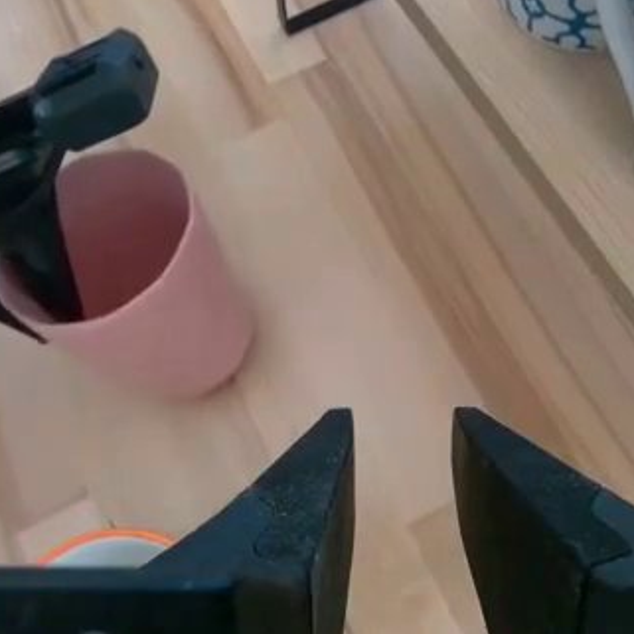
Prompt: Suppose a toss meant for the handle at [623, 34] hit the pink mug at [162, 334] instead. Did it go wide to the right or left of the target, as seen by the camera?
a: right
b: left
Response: b

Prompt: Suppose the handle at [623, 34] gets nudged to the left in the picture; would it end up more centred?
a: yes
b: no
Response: a

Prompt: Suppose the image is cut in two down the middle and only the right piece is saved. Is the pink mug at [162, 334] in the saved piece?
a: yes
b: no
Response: b

